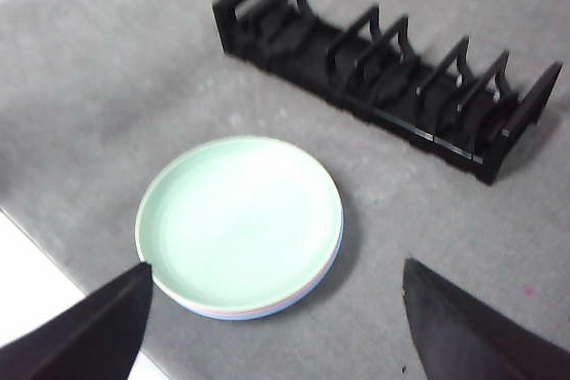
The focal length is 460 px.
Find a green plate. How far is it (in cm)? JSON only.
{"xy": [240, 217], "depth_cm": 49.1}
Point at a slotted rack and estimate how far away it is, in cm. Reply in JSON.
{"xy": [465, 116], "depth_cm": 46.9}
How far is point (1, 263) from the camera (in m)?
0.503
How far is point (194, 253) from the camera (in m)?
0.469
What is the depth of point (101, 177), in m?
0.560
